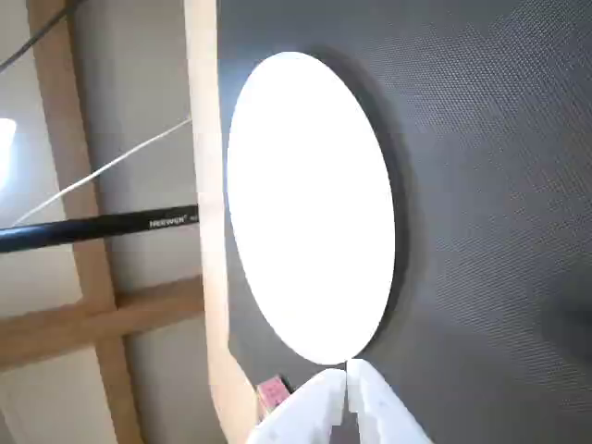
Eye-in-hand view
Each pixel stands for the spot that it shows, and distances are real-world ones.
[request] The spot at pixel [477, 253] from the spot at pixel [462, 118], distance?
[reply] 1.8in.
[request] How far apart, point to point, are the spot at pixel [484, 257] and the spot at pixel [469, 166]?
[reply] 1.2in.
[request] Give the depth of the spot at pixel [477, 253] relative to the camera.
[reply] 4.3in.
[request] At what distance from the camera does the spot at pixel [469, 166] appear?
[reply] 4.2in.
[request] how far the spot at pixel [495, 281] from the spot at pixel [499, 80]
[reply] 2.5in.
[request] Report the depth value at the spot at pixel [514, 117].
[reply] 3.7in.
